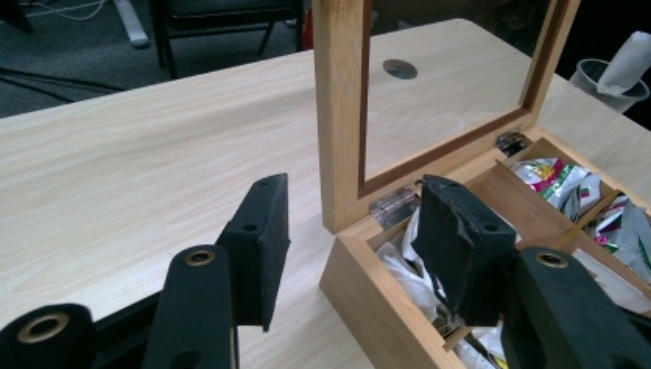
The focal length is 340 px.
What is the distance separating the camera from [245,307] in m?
0.08

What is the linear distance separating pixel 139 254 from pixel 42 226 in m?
0.07

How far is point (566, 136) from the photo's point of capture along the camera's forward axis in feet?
1.39

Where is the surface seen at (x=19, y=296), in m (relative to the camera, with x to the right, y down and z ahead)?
(-0.198, 0.072, 0.218)

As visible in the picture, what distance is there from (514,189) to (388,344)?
0.496 ft

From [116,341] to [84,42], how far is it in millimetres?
1770

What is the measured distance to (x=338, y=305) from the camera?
0.24 m

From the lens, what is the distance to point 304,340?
0.23 m

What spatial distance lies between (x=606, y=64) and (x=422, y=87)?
0.29 metres

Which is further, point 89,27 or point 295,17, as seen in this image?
point 89,27

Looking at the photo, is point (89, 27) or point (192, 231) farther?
point (89, 27)

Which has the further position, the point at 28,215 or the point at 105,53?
the point at 105,53

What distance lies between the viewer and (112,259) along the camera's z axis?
24.2 cm

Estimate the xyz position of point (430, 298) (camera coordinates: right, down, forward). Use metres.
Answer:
(0.057, 0.062, 0.182)

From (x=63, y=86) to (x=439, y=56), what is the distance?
4.863 feet

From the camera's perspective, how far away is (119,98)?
0.35 m

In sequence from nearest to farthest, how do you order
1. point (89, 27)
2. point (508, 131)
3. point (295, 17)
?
1. point (508, 131)
2. point (295, 17)
3. point (89, 27)

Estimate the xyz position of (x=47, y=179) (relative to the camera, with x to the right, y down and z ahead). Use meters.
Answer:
(-0.226, -0.004, 0.274)

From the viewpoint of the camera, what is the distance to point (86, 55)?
135.9cm

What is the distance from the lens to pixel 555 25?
0.25m

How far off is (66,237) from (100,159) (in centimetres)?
7.7

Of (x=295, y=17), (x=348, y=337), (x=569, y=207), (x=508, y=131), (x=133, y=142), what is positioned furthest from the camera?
(x=295, y=17)

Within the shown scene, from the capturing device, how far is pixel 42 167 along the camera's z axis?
0.922ft
